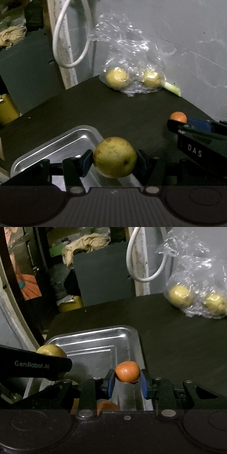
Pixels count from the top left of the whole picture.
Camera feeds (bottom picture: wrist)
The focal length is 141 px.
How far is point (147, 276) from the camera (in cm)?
65.1
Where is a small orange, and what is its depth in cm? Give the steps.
Location: (127, 372)
Edge pixels: (127, 383), (128, 360)
Size in the image = sqrt((128 - 127)**2 + (383 - 360)**2) = 23 px
Real size ~ 2.5 cm
Depth = focal length * real size / size in the image = 141 * 2.5 / 23 = 15.3 cm
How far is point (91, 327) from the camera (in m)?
0.33
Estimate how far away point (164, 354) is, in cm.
24.3
